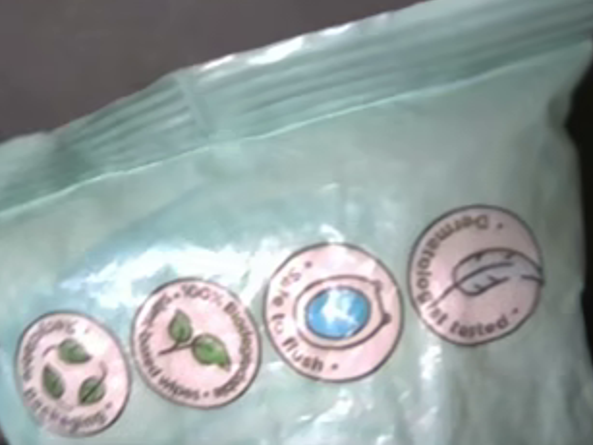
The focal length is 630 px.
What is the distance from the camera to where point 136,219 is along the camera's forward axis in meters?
0.069

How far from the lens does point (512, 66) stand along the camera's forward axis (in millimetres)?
68

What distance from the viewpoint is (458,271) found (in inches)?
2.50

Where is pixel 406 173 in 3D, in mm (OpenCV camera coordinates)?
(12, -5, 65)

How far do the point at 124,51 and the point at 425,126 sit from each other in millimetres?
38

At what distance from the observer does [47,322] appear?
0.069m

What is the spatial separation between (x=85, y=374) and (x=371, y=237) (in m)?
0.034

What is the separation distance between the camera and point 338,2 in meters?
0.073

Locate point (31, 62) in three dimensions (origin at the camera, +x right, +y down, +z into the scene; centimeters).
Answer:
(-3.2, -1.9, 7.9)

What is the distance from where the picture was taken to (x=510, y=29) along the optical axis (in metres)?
0.066

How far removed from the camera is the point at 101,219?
70mm

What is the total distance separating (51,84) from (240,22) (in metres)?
0.025

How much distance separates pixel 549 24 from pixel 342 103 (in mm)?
24

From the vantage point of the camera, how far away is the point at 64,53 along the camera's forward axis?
0.257 feet

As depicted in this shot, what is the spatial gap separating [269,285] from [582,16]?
4.4 centimetres

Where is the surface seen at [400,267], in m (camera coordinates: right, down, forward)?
(0.011, 0.005, 0.064)

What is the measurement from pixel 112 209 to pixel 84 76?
1.9cm

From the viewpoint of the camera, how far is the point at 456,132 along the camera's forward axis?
66 mm
